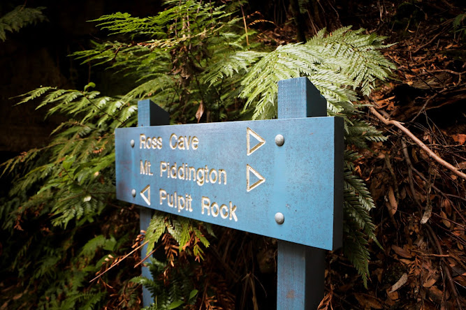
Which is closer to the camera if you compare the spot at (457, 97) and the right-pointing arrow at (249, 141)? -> That would be the right-pointing arrow at (249, 141).
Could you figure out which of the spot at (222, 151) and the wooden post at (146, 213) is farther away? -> Farther: the wooden post at (146, 213)
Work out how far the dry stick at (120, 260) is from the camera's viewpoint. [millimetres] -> 1235mm from the camera.
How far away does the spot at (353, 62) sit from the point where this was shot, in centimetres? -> 107.8cm or so.
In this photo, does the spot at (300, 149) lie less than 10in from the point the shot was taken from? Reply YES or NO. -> NO.
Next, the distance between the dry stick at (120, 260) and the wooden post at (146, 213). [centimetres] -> Approximately 20.6cm.
